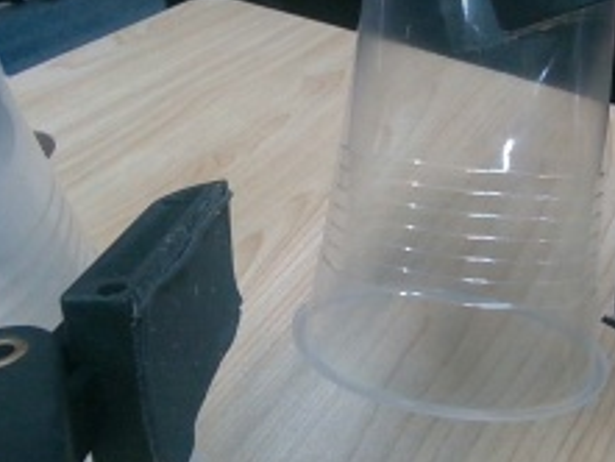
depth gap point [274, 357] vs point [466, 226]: 13.5 cm
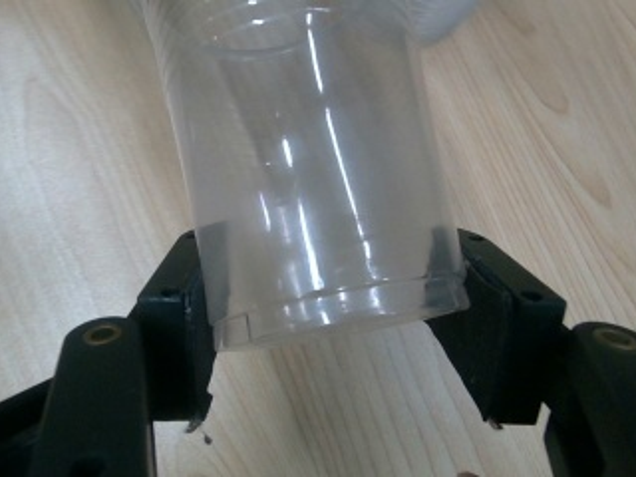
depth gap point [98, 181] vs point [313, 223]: 9.7 cm
